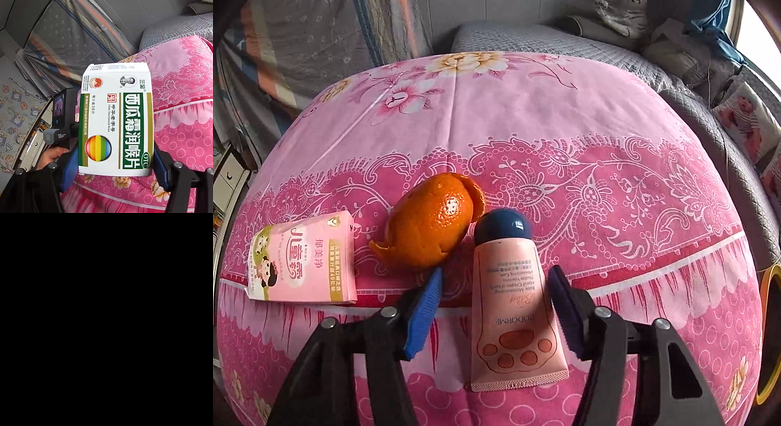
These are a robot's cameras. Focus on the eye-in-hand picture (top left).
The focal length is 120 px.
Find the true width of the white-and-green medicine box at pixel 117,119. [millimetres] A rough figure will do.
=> 65 millimeters
